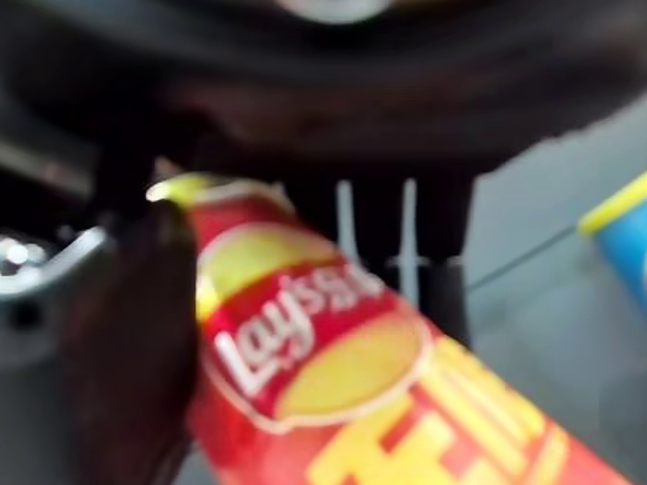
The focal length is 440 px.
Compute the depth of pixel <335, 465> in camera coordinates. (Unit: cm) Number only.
6.9

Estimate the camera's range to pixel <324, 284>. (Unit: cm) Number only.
8.4

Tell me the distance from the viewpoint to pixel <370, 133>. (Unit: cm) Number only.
6.2

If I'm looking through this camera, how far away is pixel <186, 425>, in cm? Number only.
8.0

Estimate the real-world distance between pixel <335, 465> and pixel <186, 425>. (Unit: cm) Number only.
2.9

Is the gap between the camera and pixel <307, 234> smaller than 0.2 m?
yes

